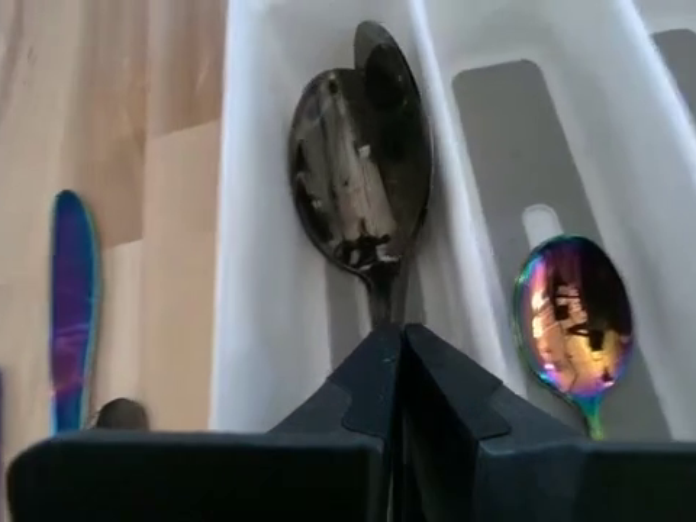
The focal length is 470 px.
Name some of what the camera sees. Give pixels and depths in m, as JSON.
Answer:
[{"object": "rainbow spoon", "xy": [572, 315], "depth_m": 0.125}, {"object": "dark black spoon", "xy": [363, 166], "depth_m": 0.142}]

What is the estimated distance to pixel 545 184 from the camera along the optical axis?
0.528ft

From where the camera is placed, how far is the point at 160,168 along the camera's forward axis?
0.207m

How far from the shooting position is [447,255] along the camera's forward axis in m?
0.136

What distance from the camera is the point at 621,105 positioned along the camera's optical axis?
14.4 cm

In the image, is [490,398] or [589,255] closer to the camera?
[490,398]

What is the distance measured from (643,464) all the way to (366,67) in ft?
0.459

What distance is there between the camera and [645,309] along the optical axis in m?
0.135

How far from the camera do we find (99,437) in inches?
1.42

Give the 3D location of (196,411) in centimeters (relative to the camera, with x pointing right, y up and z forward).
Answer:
(-5.0, -5.0, 15.6)

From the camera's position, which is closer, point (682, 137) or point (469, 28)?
point (682, 137)

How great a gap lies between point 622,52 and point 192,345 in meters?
0.168

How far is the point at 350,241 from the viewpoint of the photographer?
13.9cm

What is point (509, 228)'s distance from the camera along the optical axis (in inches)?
6.13

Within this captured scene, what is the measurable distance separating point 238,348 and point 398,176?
0.067 meters

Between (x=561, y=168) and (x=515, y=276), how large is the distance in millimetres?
45

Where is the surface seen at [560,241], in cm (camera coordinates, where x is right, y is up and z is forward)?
(6.0, 0.6, 13.1)

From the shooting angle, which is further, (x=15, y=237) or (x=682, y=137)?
(x=15, y=237)
